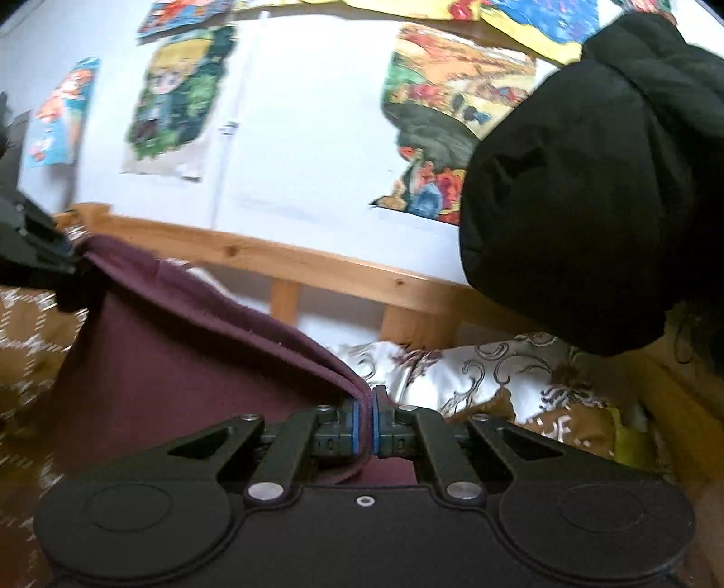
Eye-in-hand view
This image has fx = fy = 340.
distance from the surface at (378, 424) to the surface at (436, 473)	4.1 cm.
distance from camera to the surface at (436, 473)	6.1 cm.
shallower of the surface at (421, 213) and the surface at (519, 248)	The surface at (519, 248).
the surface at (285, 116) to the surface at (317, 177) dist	13.9 cm.
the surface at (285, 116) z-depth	53.0 cm.
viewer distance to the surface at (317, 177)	55.5 cm.
